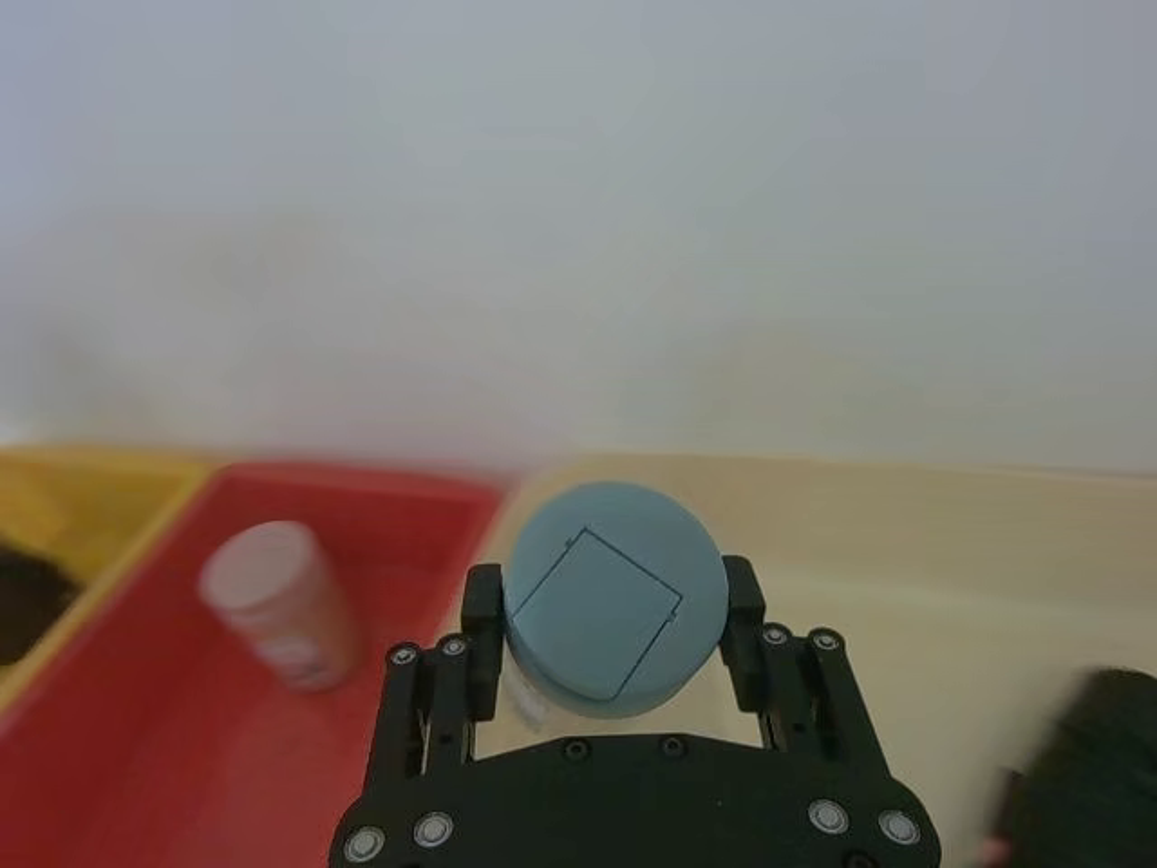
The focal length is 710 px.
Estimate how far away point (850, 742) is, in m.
0.125
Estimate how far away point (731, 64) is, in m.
0.216
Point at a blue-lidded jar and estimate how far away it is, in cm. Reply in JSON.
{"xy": [610, 621], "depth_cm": 15.2}
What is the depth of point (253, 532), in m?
0.343
